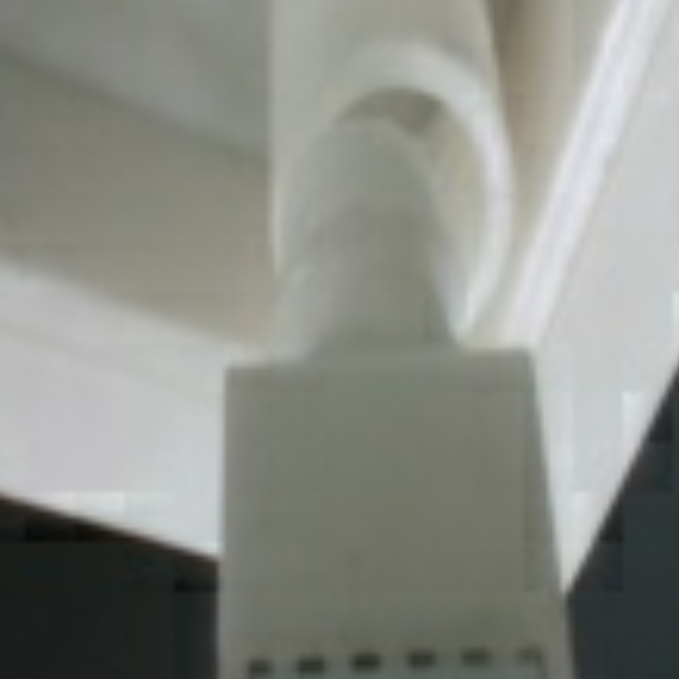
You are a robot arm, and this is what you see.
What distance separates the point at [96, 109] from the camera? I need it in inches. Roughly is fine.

6in

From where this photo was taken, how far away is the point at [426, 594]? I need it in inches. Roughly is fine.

3in

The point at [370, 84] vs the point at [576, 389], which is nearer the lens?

the point at [370, 84]

